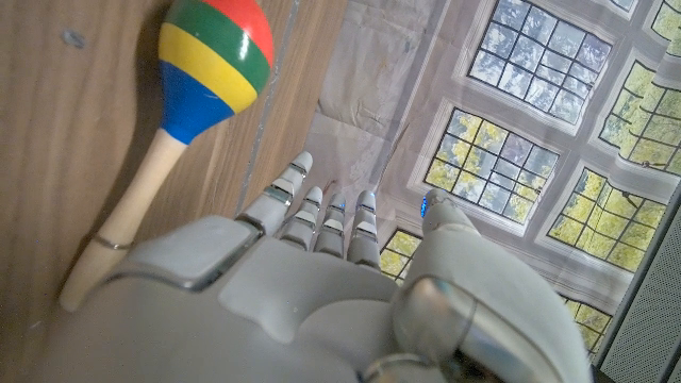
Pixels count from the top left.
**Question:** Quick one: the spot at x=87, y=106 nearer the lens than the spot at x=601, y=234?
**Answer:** Yes.

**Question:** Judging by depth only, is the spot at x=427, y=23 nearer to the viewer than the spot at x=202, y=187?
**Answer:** No.

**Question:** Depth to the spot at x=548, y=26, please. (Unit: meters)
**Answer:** I'd say 0.50 metres.

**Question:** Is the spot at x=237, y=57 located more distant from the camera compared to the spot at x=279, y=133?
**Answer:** No.

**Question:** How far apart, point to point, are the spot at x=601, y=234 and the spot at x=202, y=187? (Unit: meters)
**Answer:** About 0.89 metres.

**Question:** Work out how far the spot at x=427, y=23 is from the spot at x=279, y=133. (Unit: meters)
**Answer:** About 0.40 metres apart.

